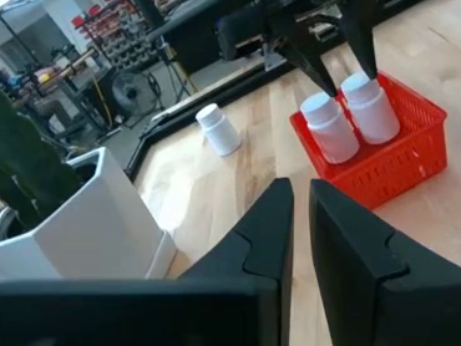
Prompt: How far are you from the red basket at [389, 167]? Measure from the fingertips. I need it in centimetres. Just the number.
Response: 25.7

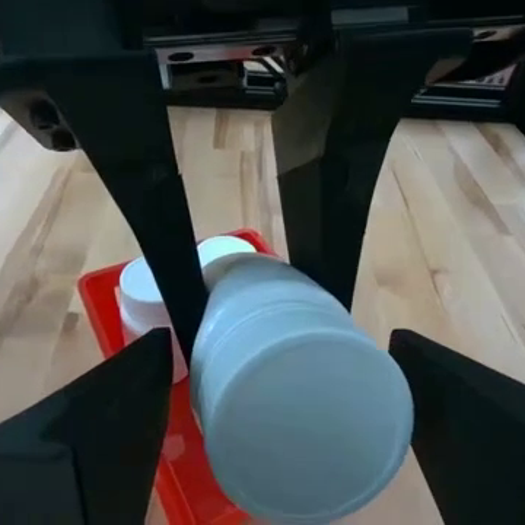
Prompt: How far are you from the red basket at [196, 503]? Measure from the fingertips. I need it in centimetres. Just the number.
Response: 15.8

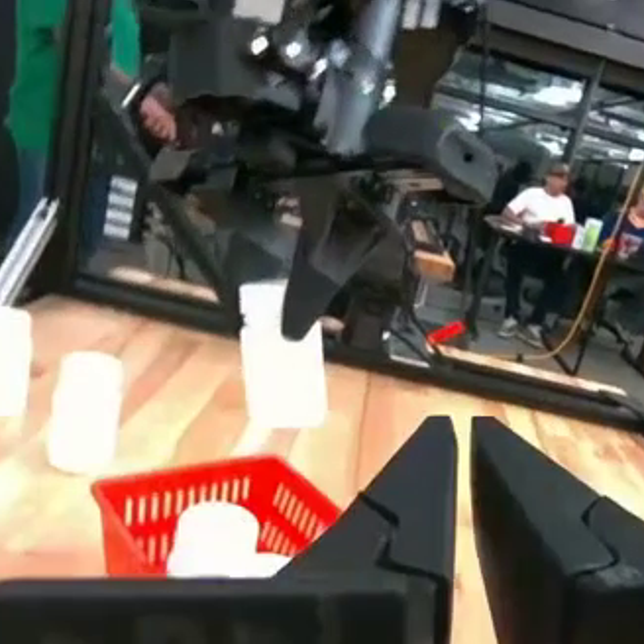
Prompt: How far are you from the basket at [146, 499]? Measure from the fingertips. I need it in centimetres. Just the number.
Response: 28.2

